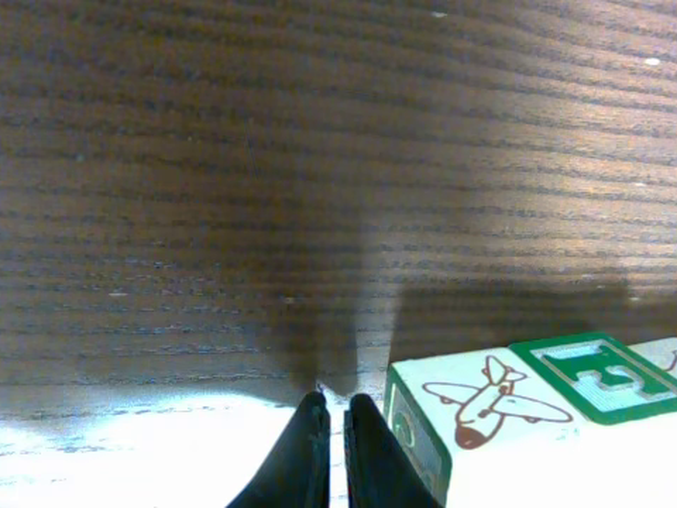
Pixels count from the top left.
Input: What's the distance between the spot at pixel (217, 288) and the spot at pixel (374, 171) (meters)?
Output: approximately 0.037 meters
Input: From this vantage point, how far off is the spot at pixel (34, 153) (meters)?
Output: approximately 0.069 meters
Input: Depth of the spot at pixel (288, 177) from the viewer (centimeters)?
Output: approximately 8.2 centimeters
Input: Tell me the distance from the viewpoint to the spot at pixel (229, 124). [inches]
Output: approximately 3.0 inches
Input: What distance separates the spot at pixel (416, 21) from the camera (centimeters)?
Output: approximately 7.9 centimeters
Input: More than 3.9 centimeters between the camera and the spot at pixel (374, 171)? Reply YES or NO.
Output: YES
